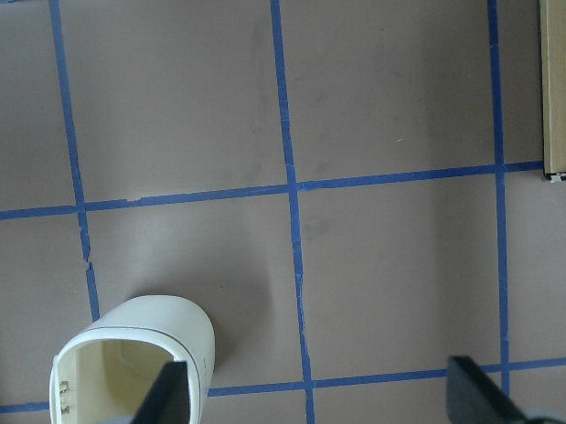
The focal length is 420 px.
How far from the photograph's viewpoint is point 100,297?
0.499 meters

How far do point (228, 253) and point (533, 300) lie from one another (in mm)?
362

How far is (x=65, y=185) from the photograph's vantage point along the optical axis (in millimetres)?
482

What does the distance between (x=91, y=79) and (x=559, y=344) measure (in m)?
0.621

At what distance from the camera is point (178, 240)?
1.605 ft

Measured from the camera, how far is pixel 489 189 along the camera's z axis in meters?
0.477

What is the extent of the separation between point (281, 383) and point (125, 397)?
0.582 feet

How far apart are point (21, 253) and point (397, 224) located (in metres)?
0.437

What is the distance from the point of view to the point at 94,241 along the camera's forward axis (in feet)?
1.608

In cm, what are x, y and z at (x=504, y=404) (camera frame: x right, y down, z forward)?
(5.9, 5.2, 11.2)

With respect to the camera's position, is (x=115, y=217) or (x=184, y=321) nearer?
(x=184, y=321)

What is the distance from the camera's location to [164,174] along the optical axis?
0.480 meters

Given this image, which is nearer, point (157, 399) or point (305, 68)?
point (157, 399)

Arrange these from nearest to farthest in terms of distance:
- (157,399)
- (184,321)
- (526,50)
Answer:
(157,399)
(184,321)
(526,50)

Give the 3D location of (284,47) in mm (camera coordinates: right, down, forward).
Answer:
(2, -180, 461)

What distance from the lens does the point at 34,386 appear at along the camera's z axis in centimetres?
51.4

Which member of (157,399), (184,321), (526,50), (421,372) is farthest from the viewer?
(421,372)

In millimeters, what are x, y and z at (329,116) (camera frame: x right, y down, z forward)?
(52, -106, 469)

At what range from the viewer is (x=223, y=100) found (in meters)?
0.469

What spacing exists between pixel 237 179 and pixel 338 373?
0.261 m

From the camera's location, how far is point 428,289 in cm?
49.2

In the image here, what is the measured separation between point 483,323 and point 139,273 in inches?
16.09

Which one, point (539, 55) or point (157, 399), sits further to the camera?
point (539, 55)
